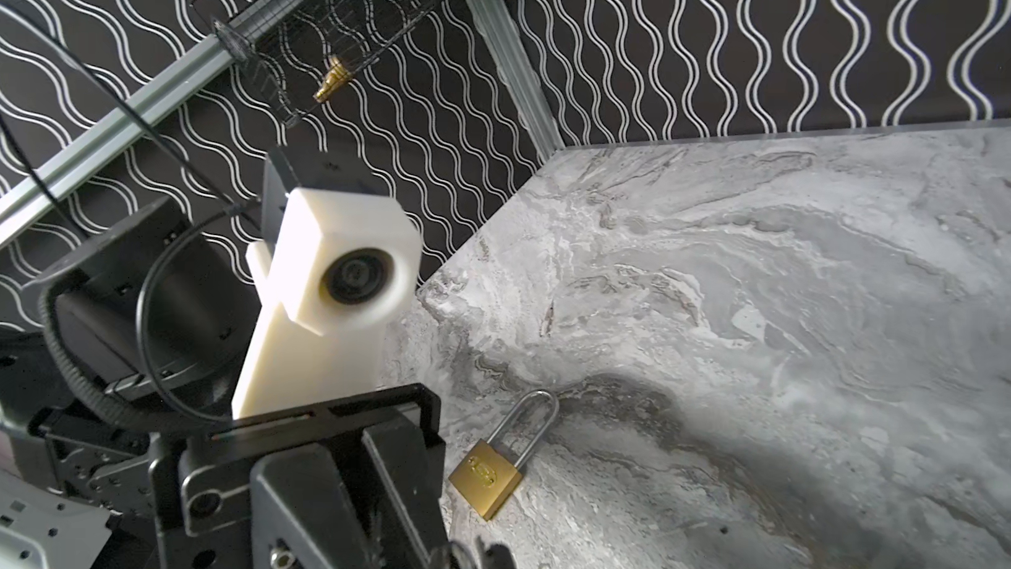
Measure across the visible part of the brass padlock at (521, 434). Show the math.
Actual size ≈ 11.7 cm
Edge pixels: (467, 500), (554, 394)
Size in pixels = sqrt((554 - 467)^2 + (500 - 394)^2) = 137 px
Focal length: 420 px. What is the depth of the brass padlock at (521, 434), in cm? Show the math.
Depth = focal length * actual size / size in pixels = 420 * 11.7 / 137 = 35.9 cm
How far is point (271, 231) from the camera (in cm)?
11.9
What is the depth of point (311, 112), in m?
0.603
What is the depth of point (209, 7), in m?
0.513
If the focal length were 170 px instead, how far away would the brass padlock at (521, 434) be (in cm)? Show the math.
Depth = focal length * actual size / size in pixels = 170 * 11.7 / 137 = 14.5 cm
